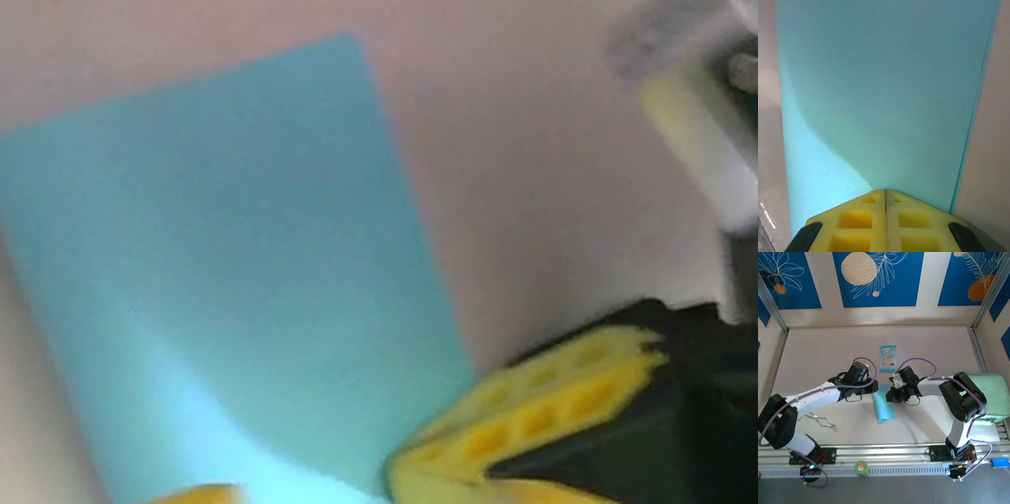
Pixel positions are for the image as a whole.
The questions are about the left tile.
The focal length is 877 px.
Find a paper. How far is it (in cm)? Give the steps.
Location: (214, 247)
Edge pixels: (103, 485), (469, 363)
Size in the image = sqrt((469 - 103)^2 + (485 - 363)^2) = 386 px
Real size ≈ 8.7 cm
Depth = focal length * real size / size in the image = 877 * 8.7 / 386 = 19.8 cm
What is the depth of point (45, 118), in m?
0.167
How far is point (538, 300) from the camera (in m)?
0.221
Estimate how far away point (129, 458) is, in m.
0.172
